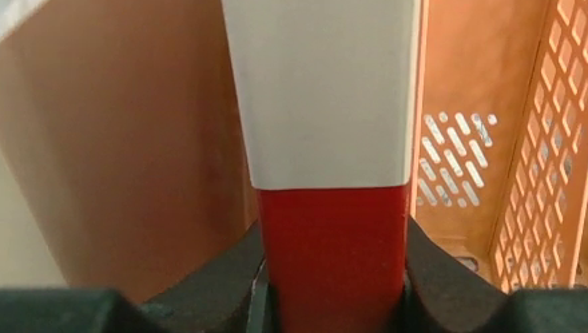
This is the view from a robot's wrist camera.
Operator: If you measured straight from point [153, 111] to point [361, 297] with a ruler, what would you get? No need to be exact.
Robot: approx 4 inches
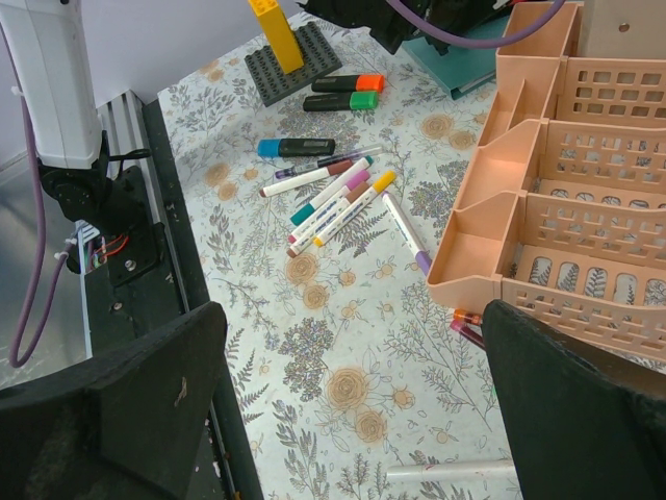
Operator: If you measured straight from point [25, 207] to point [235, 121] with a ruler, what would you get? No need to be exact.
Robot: approx 15 inches
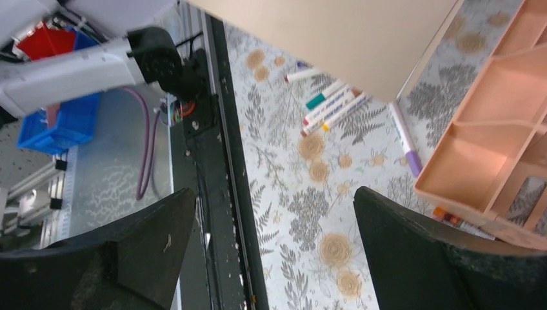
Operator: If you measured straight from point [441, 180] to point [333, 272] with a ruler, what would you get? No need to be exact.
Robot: approx 7 inches
